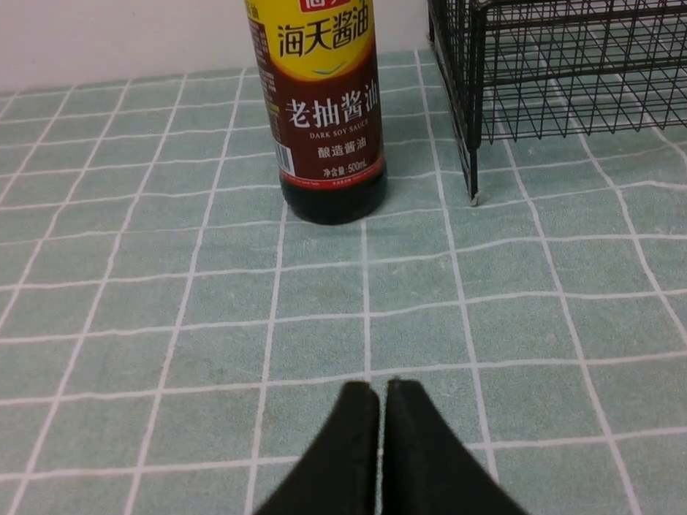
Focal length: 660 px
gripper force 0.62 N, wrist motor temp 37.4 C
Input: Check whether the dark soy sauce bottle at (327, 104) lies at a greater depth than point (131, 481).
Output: Yes
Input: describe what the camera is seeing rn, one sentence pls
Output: A bottle with a yellow and dark red label stands on a green-grey checked cloth next to a black wire mesh rack, with dark gripper fingers at the bottom edge.
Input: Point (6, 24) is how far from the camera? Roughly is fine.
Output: Roughly 52cm.
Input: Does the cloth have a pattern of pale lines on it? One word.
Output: Yes
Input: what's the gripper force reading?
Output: 0.62 N
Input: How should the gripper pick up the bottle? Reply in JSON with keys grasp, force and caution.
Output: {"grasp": "close around the sides of the body and keep it upright", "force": "moderate, firm enough not to slip", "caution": "lift slowly and avoid bumping the wire rack beside it"}
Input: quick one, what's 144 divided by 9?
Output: 16
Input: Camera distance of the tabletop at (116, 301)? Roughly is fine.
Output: 34cm from the camera.
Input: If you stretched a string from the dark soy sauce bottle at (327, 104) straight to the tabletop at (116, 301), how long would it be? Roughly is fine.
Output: I'd say 15cm.
